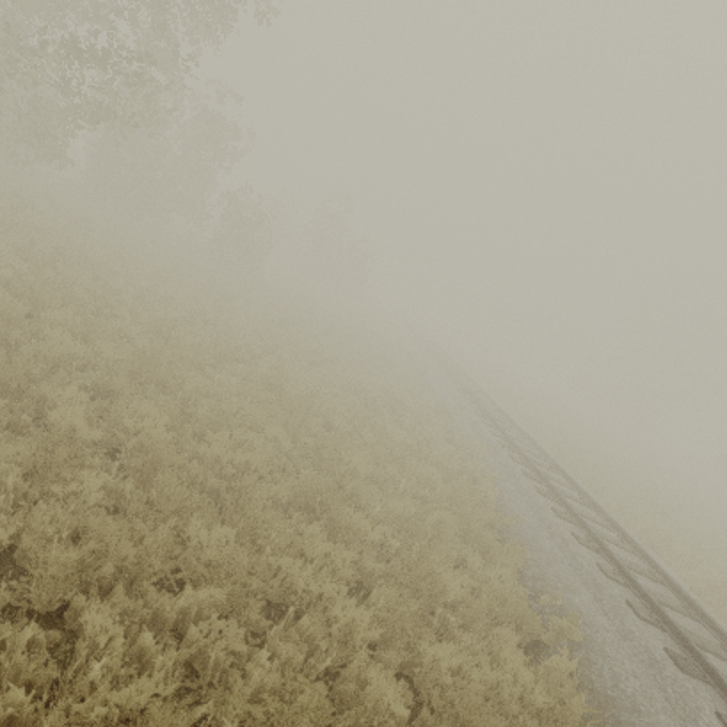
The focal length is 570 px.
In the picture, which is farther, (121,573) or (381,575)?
(381,575)

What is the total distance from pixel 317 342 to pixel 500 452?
7.59 metres

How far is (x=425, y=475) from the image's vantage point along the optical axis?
11589 millimetres

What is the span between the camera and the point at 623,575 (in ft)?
34.7

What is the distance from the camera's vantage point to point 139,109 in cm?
1535

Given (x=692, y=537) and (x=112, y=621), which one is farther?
(x=692, y=537)

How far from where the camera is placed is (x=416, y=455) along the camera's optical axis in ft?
42.3

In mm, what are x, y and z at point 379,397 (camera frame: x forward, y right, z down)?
(17525, 454, 1110)

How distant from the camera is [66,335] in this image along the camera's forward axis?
327 inches

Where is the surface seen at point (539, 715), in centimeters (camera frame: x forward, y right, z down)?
(604, 192, 388)

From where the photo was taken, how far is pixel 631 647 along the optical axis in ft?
26.7

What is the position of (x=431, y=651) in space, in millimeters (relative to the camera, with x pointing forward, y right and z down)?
(5695, 694, 2997)

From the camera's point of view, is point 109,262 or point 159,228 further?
point 159,228

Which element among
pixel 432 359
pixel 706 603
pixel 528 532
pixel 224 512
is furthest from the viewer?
pixel 432 359

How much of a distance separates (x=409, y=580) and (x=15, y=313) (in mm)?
7212

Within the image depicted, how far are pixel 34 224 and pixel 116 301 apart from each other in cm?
616

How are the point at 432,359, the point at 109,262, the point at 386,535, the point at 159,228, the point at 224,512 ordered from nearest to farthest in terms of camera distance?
the point at 224,512, the point at 386,535, the point at 109,262, the point at 159,228, the point at 432,359

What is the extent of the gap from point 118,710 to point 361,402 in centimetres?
1104

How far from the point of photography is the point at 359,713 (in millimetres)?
4698

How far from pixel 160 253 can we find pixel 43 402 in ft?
54.0

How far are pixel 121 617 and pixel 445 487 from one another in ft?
26.9

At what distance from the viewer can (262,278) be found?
1188 inches

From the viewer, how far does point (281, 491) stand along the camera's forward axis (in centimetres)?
768
